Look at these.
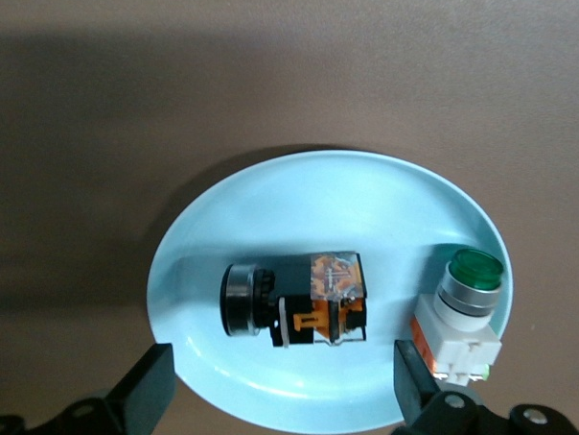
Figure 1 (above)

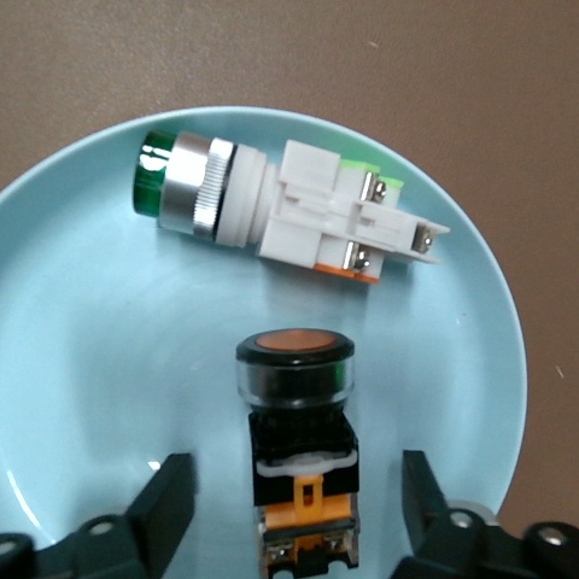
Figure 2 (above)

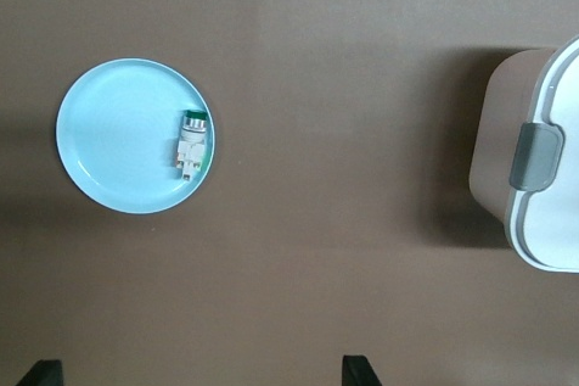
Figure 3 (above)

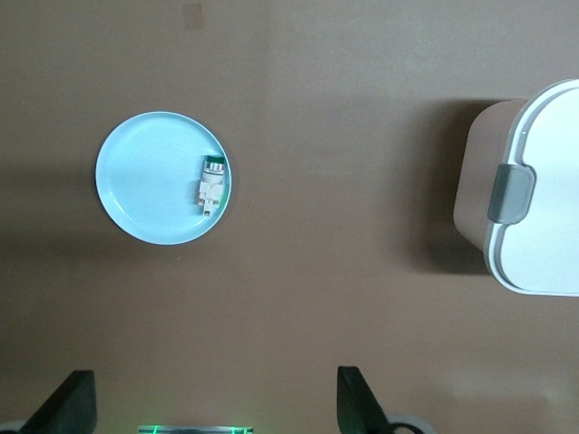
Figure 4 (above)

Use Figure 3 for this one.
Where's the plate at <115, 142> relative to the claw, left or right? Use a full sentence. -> Relative to my fingers, the plate at <115, 142> is on my left.
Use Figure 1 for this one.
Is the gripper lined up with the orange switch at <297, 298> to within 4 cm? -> Yes
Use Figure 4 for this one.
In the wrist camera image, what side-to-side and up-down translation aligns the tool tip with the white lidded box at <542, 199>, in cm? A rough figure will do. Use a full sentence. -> In the wrist camera view, aligning the jaws with the white lidded box at <542, 199> takes a move of 33 cm to the right and 6 cm up.
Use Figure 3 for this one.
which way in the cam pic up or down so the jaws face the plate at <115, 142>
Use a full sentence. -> In image space, the end effector points at the plate at <115, 142> after moving up.
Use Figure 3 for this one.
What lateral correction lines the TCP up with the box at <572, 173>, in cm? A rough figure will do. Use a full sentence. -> Taken left-right from the claw, the box at <572, 173> is located 33 cm to the right.
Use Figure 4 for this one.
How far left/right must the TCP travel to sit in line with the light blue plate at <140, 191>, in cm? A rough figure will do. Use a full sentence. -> Measured sideways from the fingers, the position of the light blue plate at <140, 191> is 14 cm to the left.
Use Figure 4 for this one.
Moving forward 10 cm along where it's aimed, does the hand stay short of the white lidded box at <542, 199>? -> Yes
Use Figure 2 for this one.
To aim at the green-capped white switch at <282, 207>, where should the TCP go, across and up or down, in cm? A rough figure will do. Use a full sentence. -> To face the green-capped white switch at <282, 207> head-on, the hand should translate 0 cm to the left and 9 cm up.
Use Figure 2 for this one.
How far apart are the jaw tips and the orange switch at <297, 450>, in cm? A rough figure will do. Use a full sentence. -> The gap between the jaw tips and the orange switch at <297, 450> is about 4 cm.
